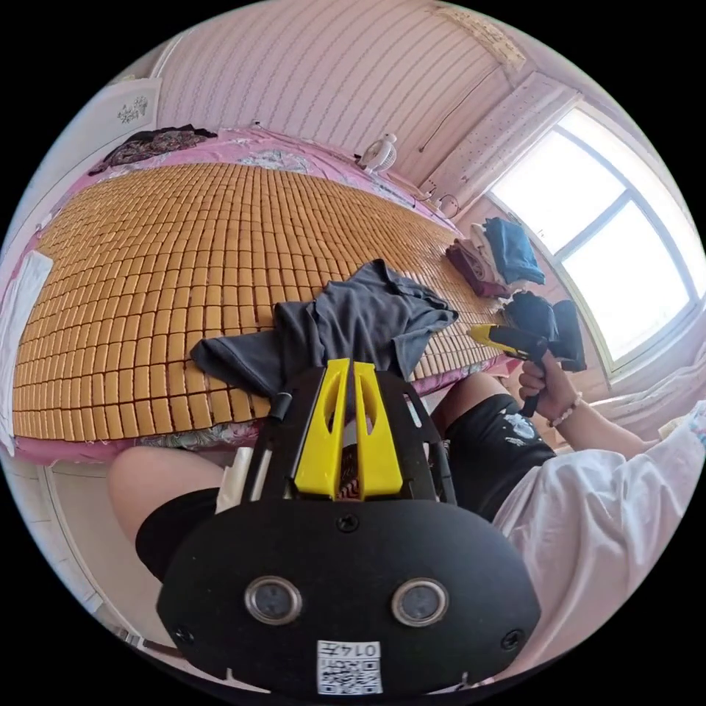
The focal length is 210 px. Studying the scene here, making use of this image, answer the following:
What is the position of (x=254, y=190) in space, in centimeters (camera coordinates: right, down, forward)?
(-32.3, -54.0, 47.6)

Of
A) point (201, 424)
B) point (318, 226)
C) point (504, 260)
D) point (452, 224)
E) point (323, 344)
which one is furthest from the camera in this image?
point (452, 224)

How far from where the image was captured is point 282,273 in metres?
0.377

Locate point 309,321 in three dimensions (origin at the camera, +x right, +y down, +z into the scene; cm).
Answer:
(-7.6, -6.4, 33.7)

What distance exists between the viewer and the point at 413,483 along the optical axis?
0.060 metres

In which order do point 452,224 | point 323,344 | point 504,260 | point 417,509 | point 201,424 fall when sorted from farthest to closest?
point 452,224
point 504,260
point 323,344
point 201,424
point 417,509

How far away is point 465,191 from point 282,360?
2.420m

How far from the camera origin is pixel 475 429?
409mm

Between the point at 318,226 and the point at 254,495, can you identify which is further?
the point at 318,226

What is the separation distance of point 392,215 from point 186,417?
3.443 ft

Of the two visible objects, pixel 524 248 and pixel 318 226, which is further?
pixel 524 248

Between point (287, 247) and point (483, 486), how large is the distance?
0.629 metres

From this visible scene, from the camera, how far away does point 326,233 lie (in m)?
0.515

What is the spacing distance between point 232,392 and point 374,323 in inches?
11.55

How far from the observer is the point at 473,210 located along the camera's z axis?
1.671 metres

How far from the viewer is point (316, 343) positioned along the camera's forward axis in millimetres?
325

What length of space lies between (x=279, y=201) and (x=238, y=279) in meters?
0.377

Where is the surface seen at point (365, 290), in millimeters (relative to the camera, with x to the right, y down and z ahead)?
(22, -161, 462)

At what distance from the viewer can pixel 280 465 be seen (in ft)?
0.210

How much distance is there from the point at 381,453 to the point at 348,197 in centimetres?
98.1

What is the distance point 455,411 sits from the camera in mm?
547

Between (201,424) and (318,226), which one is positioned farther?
(318,226)

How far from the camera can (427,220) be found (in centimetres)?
108.7
